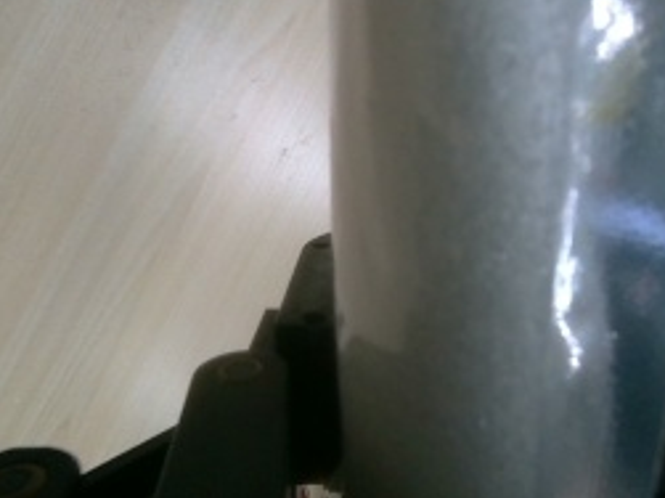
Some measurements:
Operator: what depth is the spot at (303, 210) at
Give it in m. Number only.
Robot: 0.44
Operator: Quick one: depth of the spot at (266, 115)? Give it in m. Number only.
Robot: 0.33
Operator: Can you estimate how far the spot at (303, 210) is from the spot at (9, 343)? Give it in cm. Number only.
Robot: 24
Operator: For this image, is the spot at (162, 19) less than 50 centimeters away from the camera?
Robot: yes
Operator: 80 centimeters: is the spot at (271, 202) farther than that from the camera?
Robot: no
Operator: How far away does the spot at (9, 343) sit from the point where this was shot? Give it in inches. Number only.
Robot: 9
